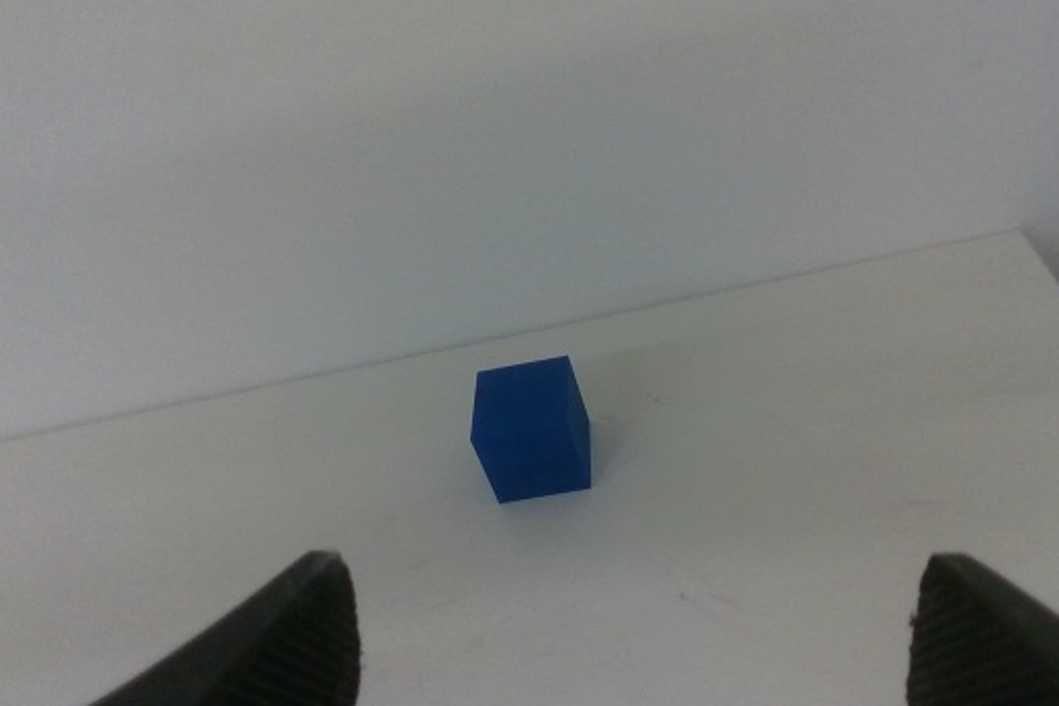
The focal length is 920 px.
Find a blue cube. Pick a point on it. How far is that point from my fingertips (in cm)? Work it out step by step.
Where the fingertips would meet: pixel (638, 613), depth ~ 11.9 cm
Blue cube: pixel (530, 436), depth ~ 46.1 cm
Ahead = object depth - fingertip depth = 46.1 - 11.9 = 34.2 cm
Right of the fingertips ~ -3.5 cm
Down from the fingertips ~ 0.3 cm
Straight-line distance = sqrt(ahead**2 + right**2 + down**2) = sqrt(34.2**2 + (-3.5)**2 + 0.3**2) = 34.4 cm
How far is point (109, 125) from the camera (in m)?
0.52
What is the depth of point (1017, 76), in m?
0.51
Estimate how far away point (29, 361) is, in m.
0.62
